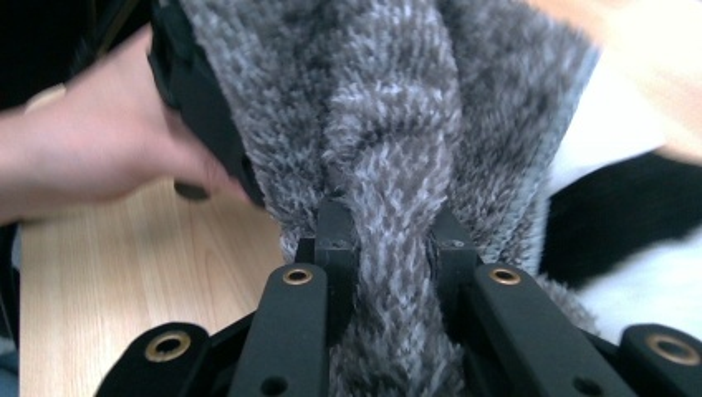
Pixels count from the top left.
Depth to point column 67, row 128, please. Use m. 0.162 meters
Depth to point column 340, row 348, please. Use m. 0.079 meters
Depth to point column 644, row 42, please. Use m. 0.295 meters
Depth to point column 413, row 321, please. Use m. 0.073 meters
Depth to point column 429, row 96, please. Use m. 0.087 meters
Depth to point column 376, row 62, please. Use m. 0.088 meters
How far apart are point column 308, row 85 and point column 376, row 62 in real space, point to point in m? 0.018 meters
